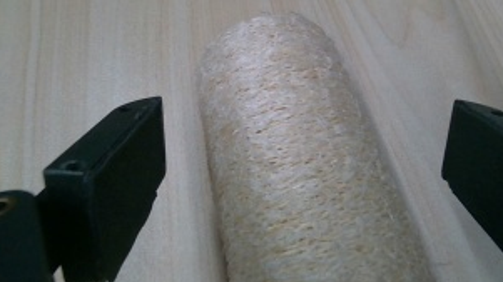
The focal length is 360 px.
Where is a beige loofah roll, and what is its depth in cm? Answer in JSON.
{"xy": [320, 234], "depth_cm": 7.6}
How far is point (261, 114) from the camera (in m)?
0.090
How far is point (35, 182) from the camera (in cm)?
13.2
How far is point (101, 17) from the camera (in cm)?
16.6
